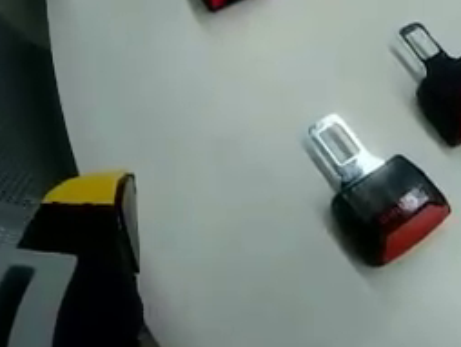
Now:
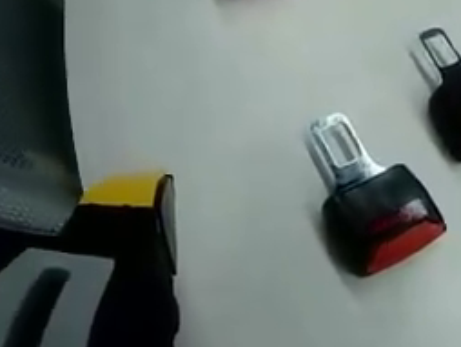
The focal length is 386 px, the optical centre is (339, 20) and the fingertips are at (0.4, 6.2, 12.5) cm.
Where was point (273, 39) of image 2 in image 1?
[258, 50]
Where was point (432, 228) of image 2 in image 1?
[438, 211]
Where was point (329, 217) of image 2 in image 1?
[339, 213]
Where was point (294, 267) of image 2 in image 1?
[307, 264]
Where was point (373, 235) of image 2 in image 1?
[382, 226]
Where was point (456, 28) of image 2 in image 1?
[433, 20]
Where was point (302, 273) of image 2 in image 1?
[315, 268]
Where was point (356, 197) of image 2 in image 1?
[362, 191]
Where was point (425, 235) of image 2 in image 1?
[432, 219]
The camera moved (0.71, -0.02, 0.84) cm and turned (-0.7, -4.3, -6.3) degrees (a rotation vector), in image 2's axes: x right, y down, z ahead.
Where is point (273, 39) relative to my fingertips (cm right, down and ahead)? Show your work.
In image 1: (258, 50)
Lens distortion: small
Corrected for the turn = (258, 50) rotated by (0.7, 4.3, 6.3) degrees = (285, 38)
Disparity in x = 285 - 273 = 12 px
Pixels from centre = 285 - 339 = -54 px
Depth = (focal length * move right - pixels from centre * move ahead) / disparity = (386 * 0.71 - (-54) * 0.84) / 12 = (274.06 - (-45.36)) / 12 = 319.42 / 12 = 26.6 cm
Right of the camera = (x - centre x) * depth / focal length = (273 - 339) * 26.6 / 386 = -4.5 cm
Down from the camera = (y - centre y) * depth / focal length = (39 - 20) * 26.6 / 386 = 1.3 cm
From the fingertips = (right, down, depth) - fingertips = (-4.5, 1.3, 26.6) - (0.4, 6.2, 12.5) = (-4.9, -4.9, 14.1) cm
Between the fingers? no
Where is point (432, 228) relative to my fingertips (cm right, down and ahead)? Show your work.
In image 1: (438, 211)
Lens distortion: too large to triangulate
Depth: about 16.6 cm
Right of the camera: about 4.6 cm
Down from the camera: about 10.2 cm
From the fingertips = (right, down, depth) - fingertips = (4.6, 10.2, 16.6) - (0.4, 6.2, 12.5) = (4.2, 4.0, 4.1) cm
Between the fingers? no
